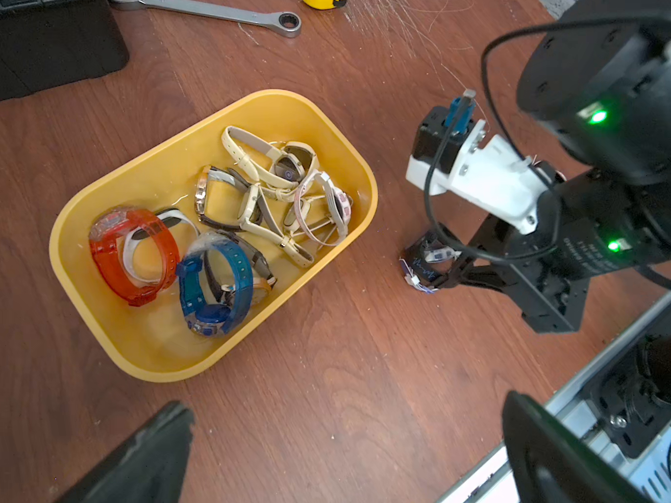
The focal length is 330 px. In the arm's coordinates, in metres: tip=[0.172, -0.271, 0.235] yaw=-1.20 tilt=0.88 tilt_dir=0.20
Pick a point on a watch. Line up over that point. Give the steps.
Watch: at (124, 219)
Going straight down, the gripper lands at: (305, 376)
Error right in the picture ≈ -0.153 m
Error up in the picture ≈ 0.111 m
Picture right, in the arm's axes = (cos(yaw), sin(yaw)) = (cos(-1.20), sin(-1.20)) = (0.362, -0.932)
Picture up, in the arm's axes = (-sin(yaw), cos(yaw)) = (0.932, 0.362)
Move = error right × picture right + error up × picture up = -0.153 × (0.362, -0.932) + 0.111 × (0.932, 0.362) = (0.048, 0.183) m
New position = tip + move = (0.172, -0.271) + (0.048, 0.183) = (0.220, -0.088) m
Distance to move = √(0.048² + 0.183²) = 0.189 m
Lined up already (within 0.02 m)? 0.189 ≥ 0.02, so no
